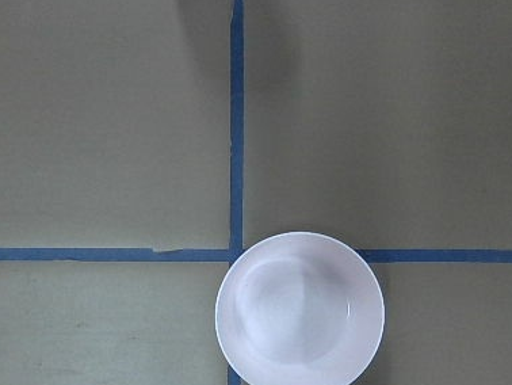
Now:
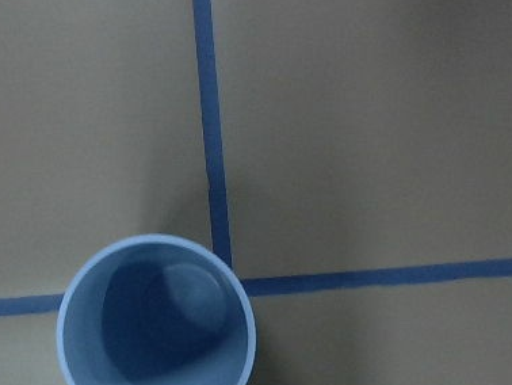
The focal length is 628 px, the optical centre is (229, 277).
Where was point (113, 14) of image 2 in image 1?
out of view
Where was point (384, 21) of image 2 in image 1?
out of view
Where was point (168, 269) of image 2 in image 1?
out of view
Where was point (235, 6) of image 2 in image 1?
out of view
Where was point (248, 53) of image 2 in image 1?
out of view
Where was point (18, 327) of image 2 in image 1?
out of view
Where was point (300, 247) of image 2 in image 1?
out of view
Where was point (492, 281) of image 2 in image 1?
out of view
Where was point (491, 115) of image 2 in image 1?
out of view
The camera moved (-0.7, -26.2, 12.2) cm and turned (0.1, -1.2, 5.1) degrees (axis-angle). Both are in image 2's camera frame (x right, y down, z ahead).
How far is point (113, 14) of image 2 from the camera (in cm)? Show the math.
In image 1: out of view, so can't triangulate
Depth ≈ 33.7 cm
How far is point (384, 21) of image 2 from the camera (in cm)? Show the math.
In image 1: out of view, so can't triangulate
Depth ≈ 33.5 cm
